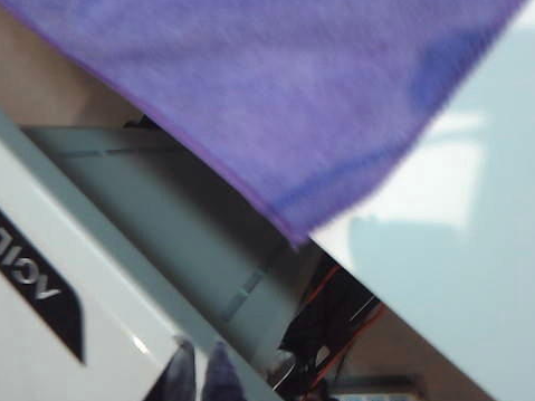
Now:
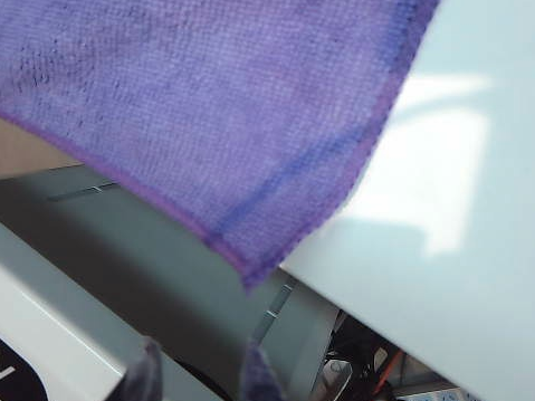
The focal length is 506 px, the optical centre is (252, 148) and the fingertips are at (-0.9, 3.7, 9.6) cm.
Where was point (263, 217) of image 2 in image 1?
[307, 196]
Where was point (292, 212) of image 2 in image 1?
[330, 197]
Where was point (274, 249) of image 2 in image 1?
[312, 221]
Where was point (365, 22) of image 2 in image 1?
[416, 72]
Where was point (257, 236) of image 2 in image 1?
[300, 209]
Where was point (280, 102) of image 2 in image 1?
[339, 115]
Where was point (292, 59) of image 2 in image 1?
[356, 86]
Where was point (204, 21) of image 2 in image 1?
[295, 45]
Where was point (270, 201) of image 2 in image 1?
[314, 186]
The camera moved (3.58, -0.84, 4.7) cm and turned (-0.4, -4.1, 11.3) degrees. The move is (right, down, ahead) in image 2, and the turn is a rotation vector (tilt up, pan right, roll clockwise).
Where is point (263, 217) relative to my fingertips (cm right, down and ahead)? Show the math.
Match in image 1: (307, 196)
Lens distortion: small
Corrected for the turn = (307, 196) rotated by (0.4, 4.1, -11.3) degrees = (352, 178)
Disparity in x = 352 − 263 = 89 px
Pixels from centre = 352 − 252 = 100 px
Depth = (focal length × move right − pixels from centre × move ahead) / disparity = (506 × 3.58 − 100 × 4.7) / 89 = (1811.48 − 470) / 89 = 1341.48 / 89 = 15.1 cm
Right of the camera = (x − centre x) × depth / focal length = (263 − 252) × 15.1 / 506 = 0.3 cm
Down from the camera = (y − centre y) × depth / focal length = (217 − 148) × 15.1 / 506 = 2.1 cm
From the fingertips = (right, down, depth) − fingertips = (0.3, 2.1, 15.1) − (-0.9, 3.7, 9.6) = (1.2, -1.6, 5.5) cm
Between the fingers? no
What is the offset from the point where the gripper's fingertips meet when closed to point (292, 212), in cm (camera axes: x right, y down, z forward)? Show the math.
Match in image 1: (330, 197)
Lens distortion: small
Corrected for the turn = (330, 197) rotated by (0.4, 4.1, -11.3) degrees = (375, 174)
Disparity in x = 375 − 292 = 83 px
Pixels from centre = 375 − 252 = 123 px
Depth = (focal length × move right − pixels from centre × move ahead) / disparity = (506 × 3.58 − 123 × 4.7) / 83 = (1811.48 − 578.1) / 83 = 1233.38 / 83 = 14.9 cm
Right of the camera = (x − centre x) × depth / focal length = (292 − 252) × 14.9 / 506 = 1.2 cm
Down from the camera = (y − centre y) × depth / focal length = (212 − 148) × 14.9 / 506 = 1.9 cm
From the fingertips = (right, down, depth) − fingertips = (1.2, 1.9, 14.9) − (-0.9, 3.7, 9.6) = (2.1, -1.8, 5.3) cm
Between the fingers? no
